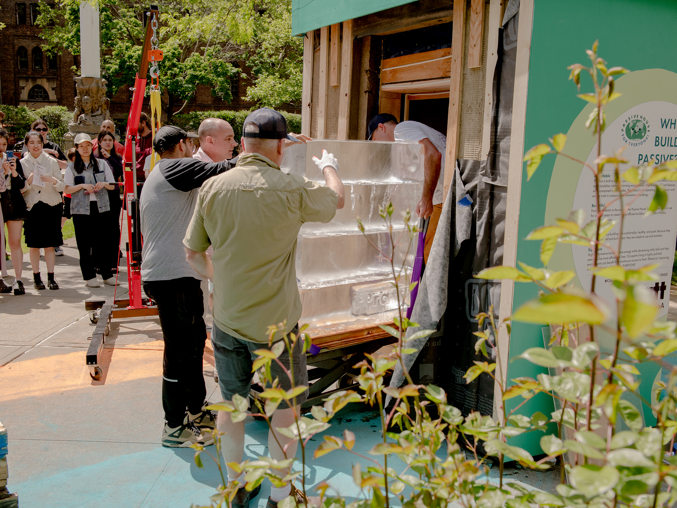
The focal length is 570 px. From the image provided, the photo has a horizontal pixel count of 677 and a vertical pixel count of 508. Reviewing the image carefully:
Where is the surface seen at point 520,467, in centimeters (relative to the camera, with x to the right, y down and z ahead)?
(111, 131, 345)

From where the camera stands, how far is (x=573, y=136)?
3267 mm

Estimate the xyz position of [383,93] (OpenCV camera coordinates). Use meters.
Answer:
(0.40, -1.42, 5.01)

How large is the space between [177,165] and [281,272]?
114 cm

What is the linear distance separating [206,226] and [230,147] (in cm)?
137

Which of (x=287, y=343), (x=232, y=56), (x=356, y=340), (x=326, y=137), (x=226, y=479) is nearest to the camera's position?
(x=287, y=343)

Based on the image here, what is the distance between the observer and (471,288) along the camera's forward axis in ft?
11.8

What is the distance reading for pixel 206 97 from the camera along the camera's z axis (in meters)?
42.0

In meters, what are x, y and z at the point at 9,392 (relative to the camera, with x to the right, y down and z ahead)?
(-2.52, 1.06, 4.35)

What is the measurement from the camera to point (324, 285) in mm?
3809

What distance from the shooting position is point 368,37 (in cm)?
471

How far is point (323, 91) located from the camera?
16.1ft

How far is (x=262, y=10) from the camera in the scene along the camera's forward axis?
32.1 meters

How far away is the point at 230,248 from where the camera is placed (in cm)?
272

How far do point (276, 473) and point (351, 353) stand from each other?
1124 mm

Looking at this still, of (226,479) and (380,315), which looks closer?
(226,479)

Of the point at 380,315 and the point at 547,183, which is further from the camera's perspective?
the point at 380,315

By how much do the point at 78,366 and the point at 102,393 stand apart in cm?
67

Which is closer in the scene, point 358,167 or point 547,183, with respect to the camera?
point 547,183

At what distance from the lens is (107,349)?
5357mm

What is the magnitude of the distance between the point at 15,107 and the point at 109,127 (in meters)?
34.6

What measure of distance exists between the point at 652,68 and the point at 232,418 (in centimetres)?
346

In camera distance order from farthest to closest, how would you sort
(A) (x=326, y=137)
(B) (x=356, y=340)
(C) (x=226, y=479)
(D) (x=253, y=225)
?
(A) (x=326, y=137)
(B) (x=356, y=340)
(C) (x=226, y=479)
(D) (x=253, y=225)
